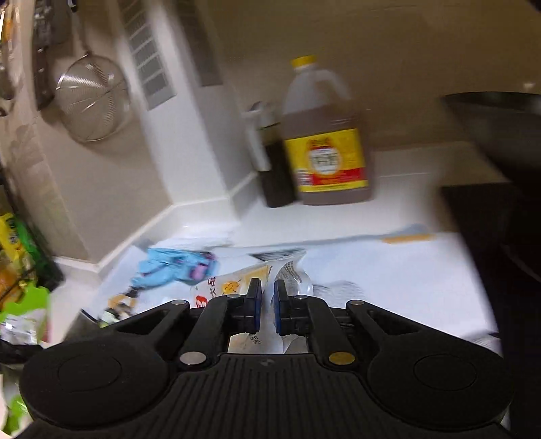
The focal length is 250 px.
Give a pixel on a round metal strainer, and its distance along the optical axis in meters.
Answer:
(93, 101), 0.316 meters

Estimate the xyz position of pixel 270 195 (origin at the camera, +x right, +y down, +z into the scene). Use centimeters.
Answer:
(0.2, -5.6, 48.7)

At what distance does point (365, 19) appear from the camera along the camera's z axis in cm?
32.5

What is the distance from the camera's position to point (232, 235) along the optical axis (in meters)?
0.444

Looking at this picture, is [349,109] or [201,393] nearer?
[201,393]

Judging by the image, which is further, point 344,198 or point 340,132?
point 344,198

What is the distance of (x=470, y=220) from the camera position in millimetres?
255

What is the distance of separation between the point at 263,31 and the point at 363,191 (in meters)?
0.378

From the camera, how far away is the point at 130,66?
15.04 inches

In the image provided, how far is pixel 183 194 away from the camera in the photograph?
1.657 feet

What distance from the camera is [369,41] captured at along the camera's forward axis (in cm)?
34.8

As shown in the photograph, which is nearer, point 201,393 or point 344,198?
point 201,393

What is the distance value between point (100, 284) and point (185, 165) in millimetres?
274

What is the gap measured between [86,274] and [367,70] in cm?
65.4

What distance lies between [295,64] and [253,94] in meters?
0.156

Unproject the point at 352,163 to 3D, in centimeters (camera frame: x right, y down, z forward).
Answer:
(13.1, -9.7, 37.7)

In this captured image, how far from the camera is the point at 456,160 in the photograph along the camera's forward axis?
1.244ft

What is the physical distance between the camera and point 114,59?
0.363m
